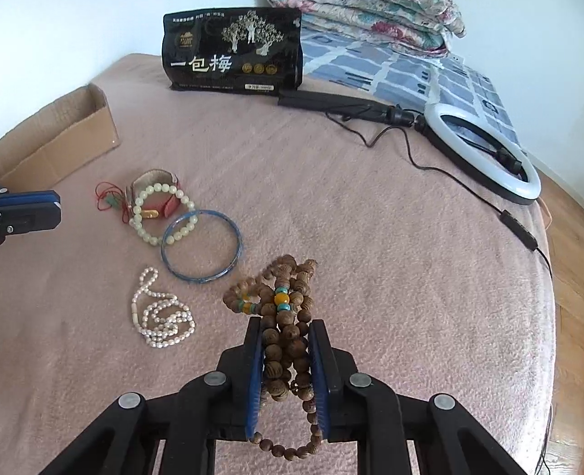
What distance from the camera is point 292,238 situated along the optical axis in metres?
0.24

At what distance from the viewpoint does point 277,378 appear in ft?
0.32

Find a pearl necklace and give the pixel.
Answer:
(159,309)

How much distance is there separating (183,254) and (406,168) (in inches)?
10.84

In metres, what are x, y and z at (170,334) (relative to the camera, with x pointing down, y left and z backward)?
(0.069, 0.087, -0.179)

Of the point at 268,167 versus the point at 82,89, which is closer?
the point at 268,167

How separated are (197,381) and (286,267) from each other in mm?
71

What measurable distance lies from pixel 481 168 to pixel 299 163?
25.7 centimetres

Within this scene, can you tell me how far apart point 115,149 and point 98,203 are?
0.11m

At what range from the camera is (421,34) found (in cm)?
72.5

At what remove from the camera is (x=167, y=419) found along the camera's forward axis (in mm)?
61

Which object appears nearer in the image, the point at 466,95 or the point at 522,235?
the point at 522,235

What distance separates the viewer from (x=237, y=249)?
23.1cm

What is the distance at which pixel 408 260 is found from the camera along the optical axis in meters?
0.24

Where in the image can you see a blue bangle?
(202,250)

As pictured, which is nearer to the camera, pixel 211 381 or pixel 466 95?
pixel 211 381

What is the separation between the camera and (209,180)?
11.11 inches

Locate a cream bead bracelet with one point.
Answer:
(157, 214)

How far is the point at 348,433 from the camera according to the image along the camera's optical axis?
0.06 metres

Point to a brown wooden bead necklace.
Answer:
[279, 301]

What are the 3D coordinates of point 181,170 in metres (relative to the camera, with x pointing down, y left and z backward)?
(-0.075, 0.122, -0.289)
